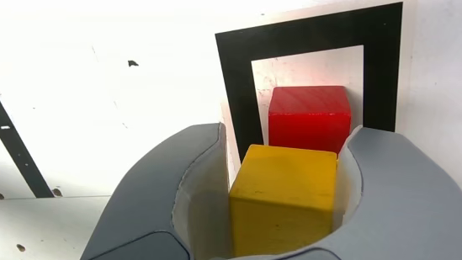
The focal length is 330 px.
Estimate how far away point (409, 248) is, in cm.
6.2
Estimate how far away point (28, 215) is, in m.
0.303
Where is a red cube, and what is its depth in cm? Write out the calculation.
Location: (310, 117)
Edges: (268, 119), (351, 119)
Size in pixels = 351 - 268 = 83 px
Physical size ≈ 4.0 cm
Distance = focal length · physical size / size in pixels = 330 · 4.0 / 83 = 15.9 cm
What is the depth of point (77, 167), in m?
0.260
